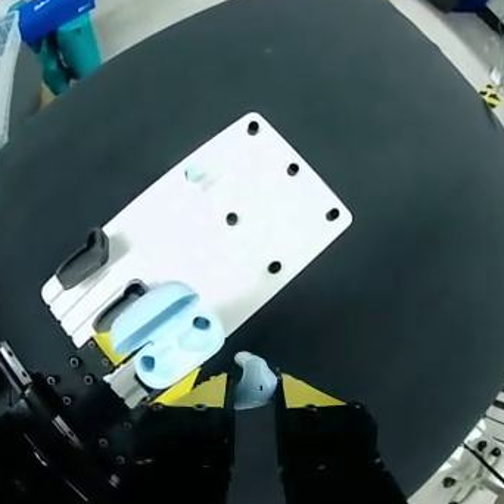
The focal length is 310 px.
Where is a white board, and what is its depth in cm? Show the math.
Position in the image: (173, 236)
Edges: (142, 195), (247, 318)
Size in the image = √((247 - 142)² + (318 - 195)²) = 162 px
Actual size ≈ 15.8 cm
Distance from the camera = focal length · actual size / size in the image = 310 · 15.8 / 162 = 30.2 cm
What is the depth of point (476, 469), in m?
1.083
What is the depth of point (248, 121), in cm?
30.7
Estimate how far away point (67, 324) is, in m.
0.264
